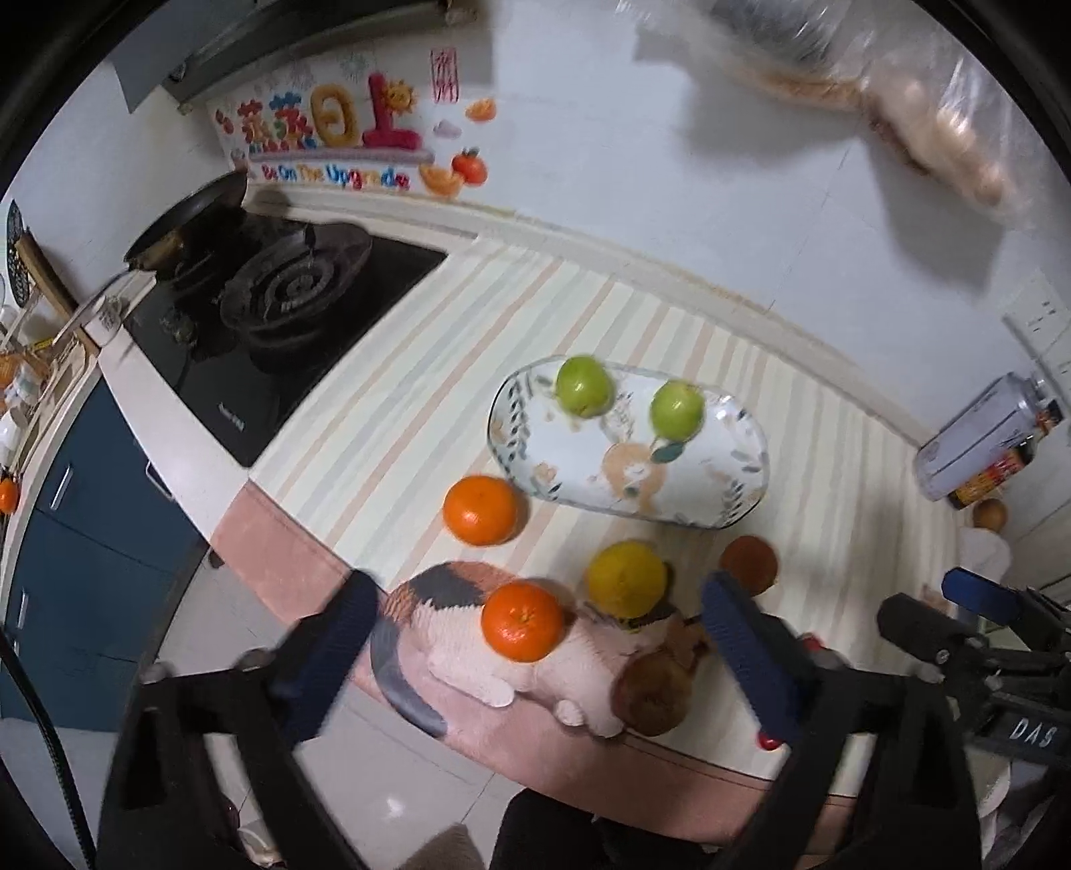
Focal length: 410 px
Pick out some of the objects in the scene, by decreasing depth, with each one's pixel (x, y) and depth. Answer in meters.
1. orange fruit: [445, 182]; 0.500 m
2. small red fruit: [474, 170]; 0.462 m
3. black gas stove: [242, 329]; 0.412 m
4. white patterned plate: [614, 462]; 0.381 m
5. orange fruit: [484, 109]; 0.370 m
6. green fruit: [584, 388]; 0.365 m
7. green fruit: [677, 409]; 0.350 m
8. orange fruit: [479, 510]; 0.316 m
9. brown round fruit: [752, 561]; 0.301 m
10. yellow lemon: [627, 579]; 0.285 m
11. orange fruit: [521, 621]; 0.278 m
12. brown round fruit: [652, 694]; 0.246 m

